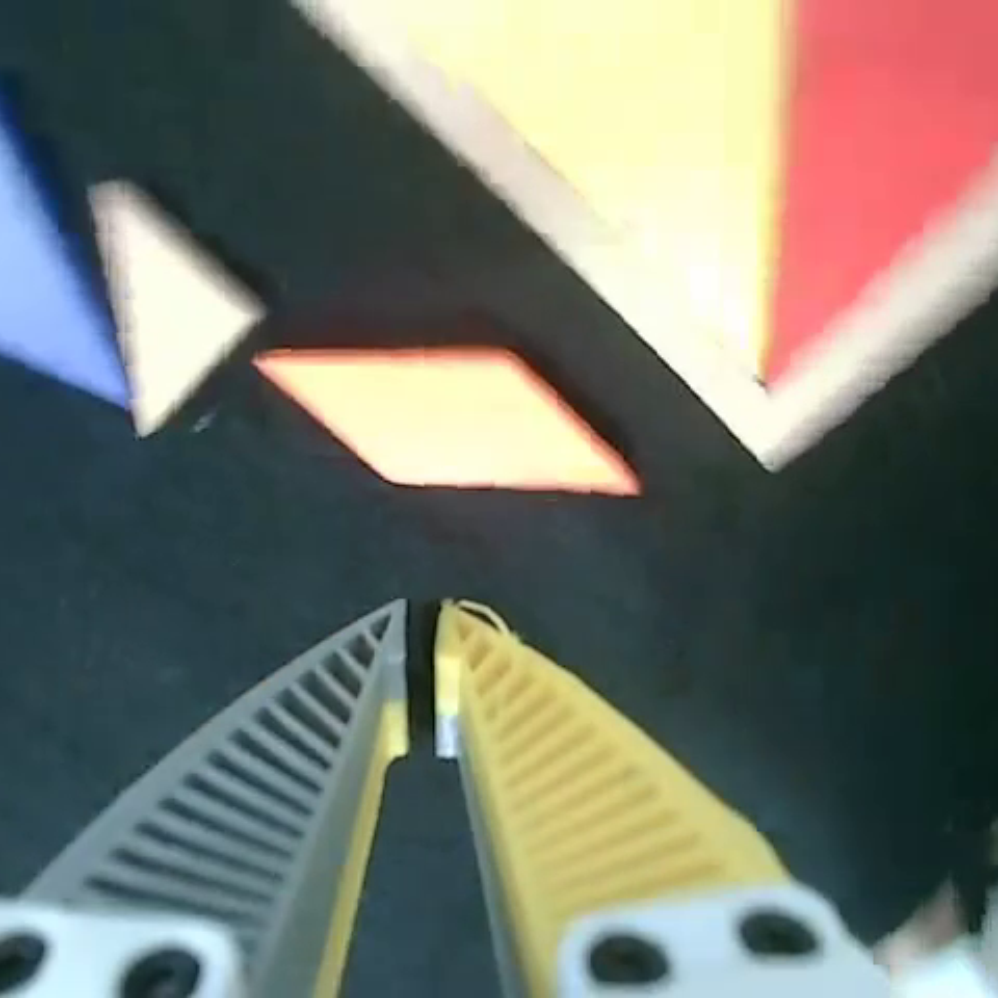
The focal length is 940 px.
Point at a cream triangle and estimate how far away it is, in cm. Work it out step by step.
Location: (169, 302)
Opposite edges: (112, 311), (242, 284)
Size in pixels = √((242 − 112)² + (311 − 284)²) = 133 px
Physical size ≈ 2.6 cm
Distance from the camera = focal length × physical size ÷ size in pixels = 940 × 2.6 ÷ 133 = 18.4 cm
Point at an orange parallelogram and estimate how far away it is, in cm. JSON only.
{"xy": [452, 414], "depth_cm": 18.9}
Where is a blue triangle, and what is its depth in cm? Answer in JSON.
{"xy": [3, 240], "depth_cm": 17.8}
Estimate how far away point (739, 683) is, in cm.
20.4
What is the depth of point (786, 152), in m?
0.163
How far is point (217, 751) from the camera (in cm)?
9.7
